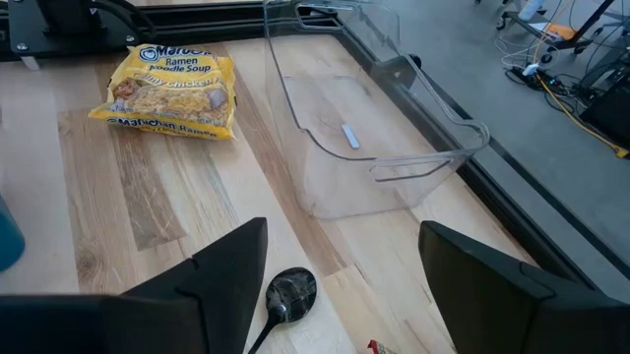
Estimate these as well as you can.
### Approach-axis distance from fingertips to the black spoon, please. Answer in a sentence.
That'd be 4 inches.

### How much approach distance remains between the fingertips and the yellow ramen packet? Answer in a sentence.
The yellow ramen packet is 9 inches ahead.

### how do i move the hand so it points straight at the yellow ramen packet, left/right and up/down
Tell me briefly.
6 inches left and 1 inch up, then it's aligned.

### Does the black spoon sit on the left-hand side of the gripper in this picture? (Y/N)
Y.

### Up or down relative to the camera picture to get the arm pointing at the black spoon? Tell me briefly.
Down, in the camera frame.

